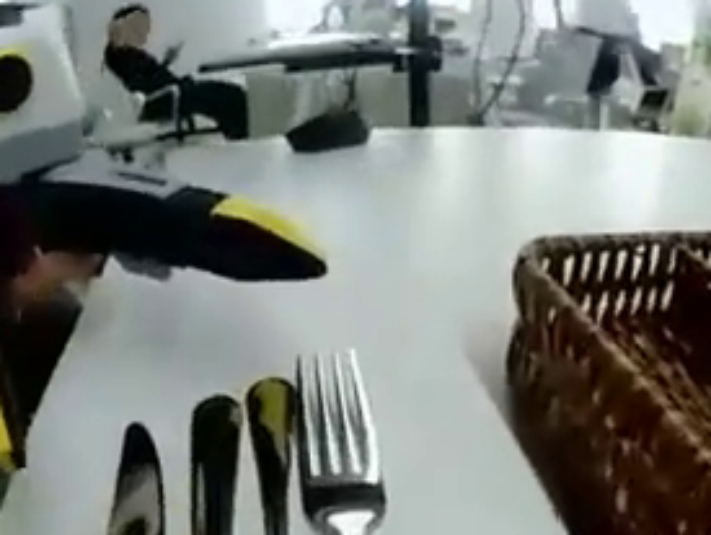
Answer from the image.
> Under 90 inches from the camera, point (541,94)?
no
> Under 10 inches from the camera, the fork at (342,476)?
yes
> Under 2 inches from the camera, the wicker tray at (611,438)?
no
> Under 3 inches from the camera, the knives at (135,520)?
no
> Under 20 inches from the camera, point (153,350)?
yes
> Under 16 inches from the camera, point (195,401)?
yes
